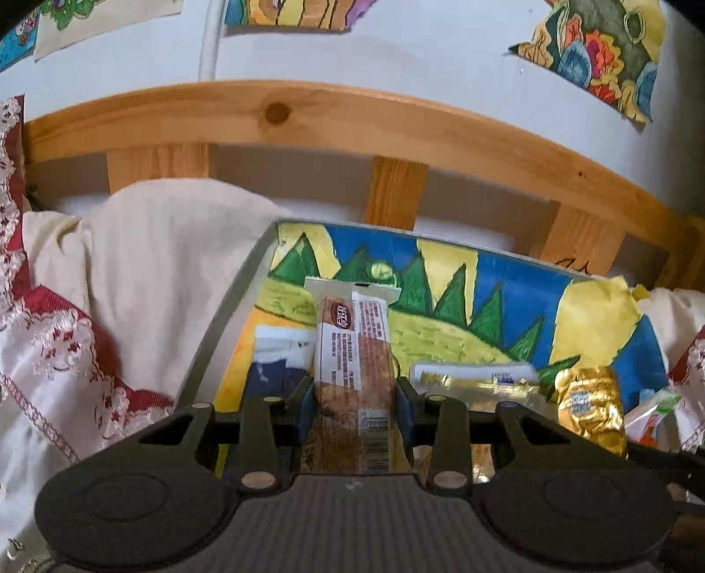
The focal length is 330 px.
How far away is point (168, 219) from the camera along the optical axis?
22.1cm

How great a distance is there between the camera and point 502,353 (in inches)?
9.07

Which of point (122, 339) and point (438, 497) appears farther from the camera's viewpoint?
point (122, 339)

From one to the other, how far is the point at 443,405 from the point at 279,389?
116 mm

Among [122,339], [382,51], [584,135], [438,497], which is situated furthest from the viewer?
[584,135]

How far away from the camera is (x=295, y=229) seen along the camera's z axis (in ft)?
0.873

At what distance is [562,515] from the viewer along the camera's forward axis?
1.63 inches

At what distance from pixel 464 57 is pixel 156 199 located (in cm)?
31.5

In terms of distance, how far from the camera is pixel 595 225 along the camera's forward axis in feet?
0.904

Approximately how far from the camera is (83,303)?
16.2cm

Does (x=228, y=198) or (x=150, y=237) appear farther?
(x=228, y=198)

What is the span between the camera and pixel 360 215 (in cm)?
28.9

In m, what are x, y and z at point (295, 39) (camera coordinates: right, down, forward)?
(-0.056, -0.255, 0.231)

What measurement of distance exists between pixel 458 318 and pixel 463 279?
37 millimetres

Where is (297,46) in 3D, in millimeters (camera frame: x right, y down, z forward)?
(-55, -248, 236)

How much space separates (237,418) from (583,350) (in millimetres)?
277

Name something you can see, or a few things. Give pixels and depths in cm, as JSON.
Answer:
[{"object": "tray", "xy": [229, 318], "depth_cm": 21.3}, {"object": "brown wafer bar", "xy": [351, 353], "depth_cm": 15.2}, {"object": "gold-edged packet", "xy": [475, 384], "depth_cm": 21.0}]

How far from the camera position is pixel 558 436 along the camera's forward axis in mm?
71
